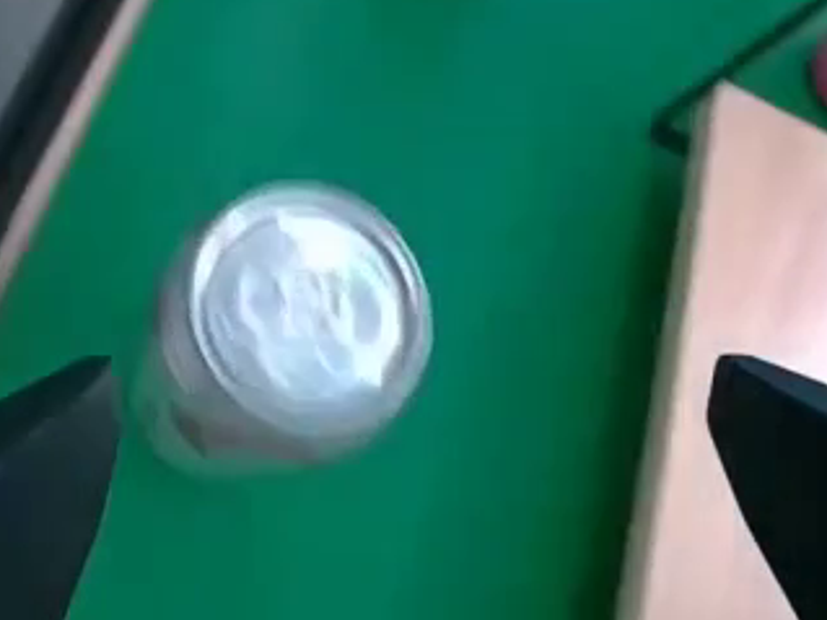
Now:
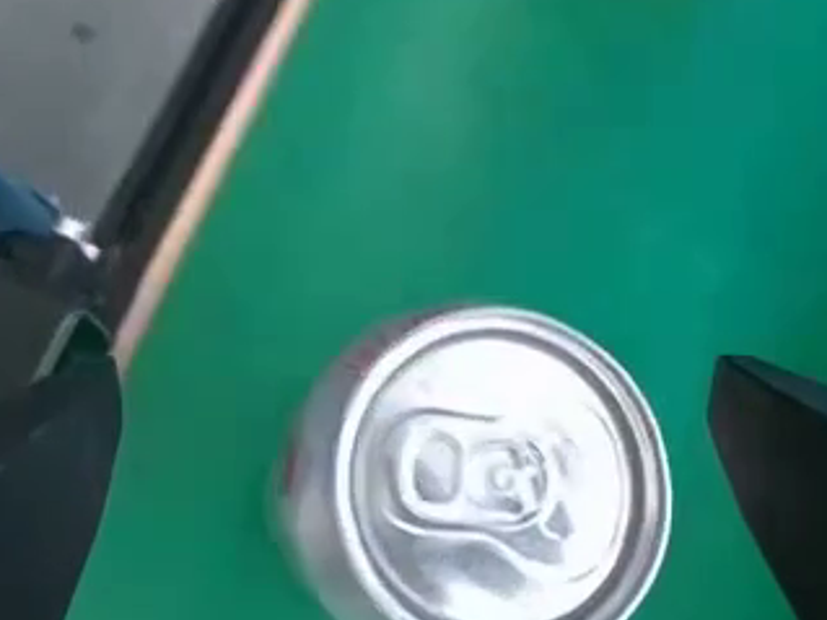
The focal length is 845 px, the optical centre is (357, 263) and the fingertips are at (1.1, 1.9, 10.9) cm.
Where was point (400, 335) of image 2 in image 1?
[234, 217]
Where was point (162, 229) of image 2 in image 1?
[27, 179]
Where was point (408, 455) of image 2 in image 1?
[243, 293]
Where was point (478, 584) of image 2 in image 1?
[297, 371]
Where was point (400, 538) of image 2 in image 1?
[240, 343]
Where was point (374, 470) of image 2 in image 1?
[219, 305]
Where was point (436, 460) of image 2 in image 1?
[263, 293]
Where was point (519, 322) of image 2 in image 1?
[323, 206]
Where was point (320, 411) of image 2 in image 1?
[177, 271]
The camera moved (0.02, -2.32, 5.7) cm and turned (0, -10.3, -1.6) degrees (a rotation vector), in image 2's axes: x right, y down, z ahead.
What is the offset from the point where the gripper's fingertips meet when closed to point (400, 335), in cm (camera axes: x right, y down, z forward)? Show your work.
Same point in image 1: (234, 217)
Lens distortion: small
Corrected for the turn = (234, 217) rotated by (0, 10.3, 1.6) degrees = (388, 216)
Parallax in y = 216 - 335 = -119 px
Pixels from centre = 216 - 263 = -47 px
Depth = (focal length * move down - pixels from centre * move ahead) / parallax = (845 * (-2.32) - (-47) * 5.7) / (-119) = (-1960.4 - (-267.9)) / (-119) = -1692.5 / (-119) = 14.2 cm
Right of the camera = (x - centre x) * depth / focal length = (400 - 357) * 14.2 / 845 = 0.7 cm
Down from the camera = (y - centre y) * depth / focal length = (335 - 263) * 14.2 / 845 = 1.2 cm
Offset = (right, down, depth) - fingertips = (0.7, 1.2, 14.2) - (1.1, 1.9, 10.9) = (-0.4, -0.7, 3.3) cm
Between the fingers? no
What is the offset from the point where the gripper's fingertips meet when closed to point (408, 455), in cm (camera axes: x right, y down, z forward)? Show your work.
Same point in image 1: (243, 293)
Lens distortion: small
Corrected for the turn = (243, 293) rotated by (0, 10.3, 1.6) degrees = (395, 292)
Parallax in y = 292 - 455 = -163 px
Pixels from centre = 292 - 263 = 29 px
Depth = (focal length * move down - pixels from centre * move ahead) / parallax = (845 * (-2.32) - 29 * 5.7) / (-163) = (-1960.4 - 165.3) / (-163) = -2125.7 / (-163) = 13.0 cm
Right of the camera = (x - centre x) * depth / focal length = (408 - 357) * 13.0 / 845 = 0.8 cm
Down from the camera = (y - centre y) * depth / focal length = (455 - 263) * 13.0 / 845 = 3.0 cm
Offset = (right, down, depth) - fingertips = (0.8, 3.0, 13.0) - (1.1, 1.9, 10.9) = (-0.3, 1.1, 2.1) cm
Between the fingers? no
